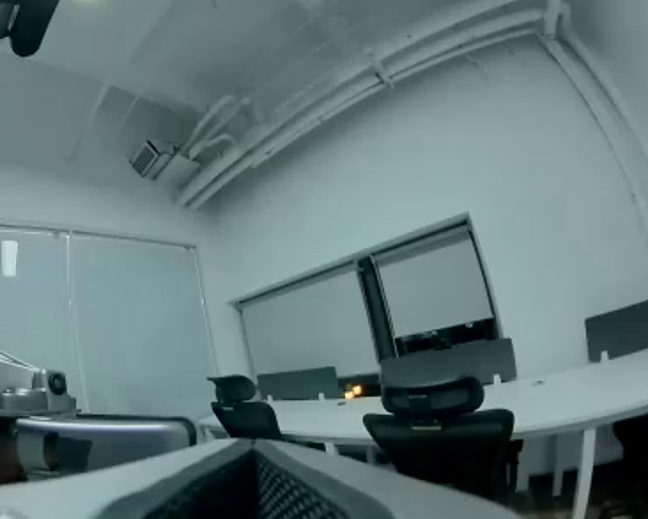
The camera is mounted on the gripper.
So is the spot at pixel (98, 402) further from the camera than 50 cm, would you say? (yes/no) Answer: Yes
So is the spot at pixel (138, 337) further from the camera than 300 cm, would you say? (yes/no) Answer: No
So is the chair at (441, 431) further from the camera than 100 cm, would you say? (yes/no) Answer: No
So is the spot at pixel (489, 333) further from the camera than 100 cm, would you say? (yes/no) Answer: Yes
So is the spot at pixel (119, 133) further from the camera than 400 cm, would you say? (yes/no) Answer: No
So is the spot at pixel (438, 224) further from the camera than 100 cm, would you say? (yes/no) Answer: Yes
